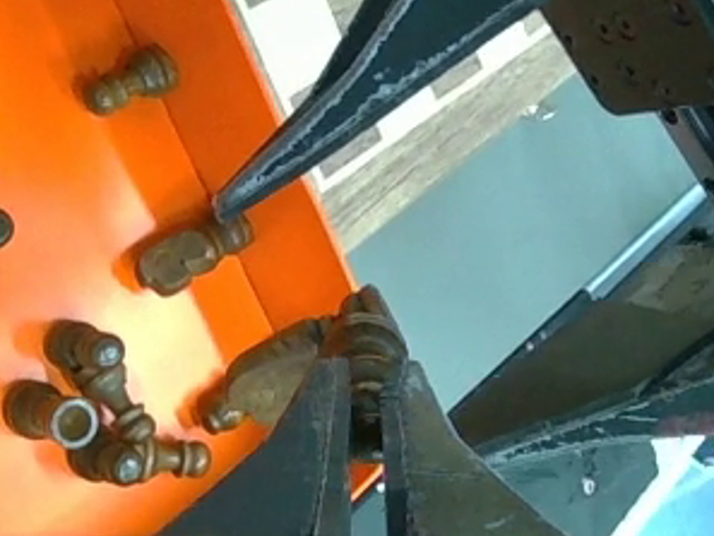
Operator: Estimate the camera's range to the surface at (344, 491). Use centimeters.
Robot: 9.5cm
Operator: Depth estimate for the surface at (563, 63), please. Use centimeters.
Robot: 39.7cm
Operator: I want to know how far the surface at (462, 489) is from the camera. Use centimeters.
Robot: 9.2cm
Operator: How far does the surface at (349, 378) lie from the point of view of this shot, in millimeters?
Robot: 136mm
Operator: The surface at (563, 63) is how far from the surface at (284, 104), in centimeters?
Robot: 15.0cm
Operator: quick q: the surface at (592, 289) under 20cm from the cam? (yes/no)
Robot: no
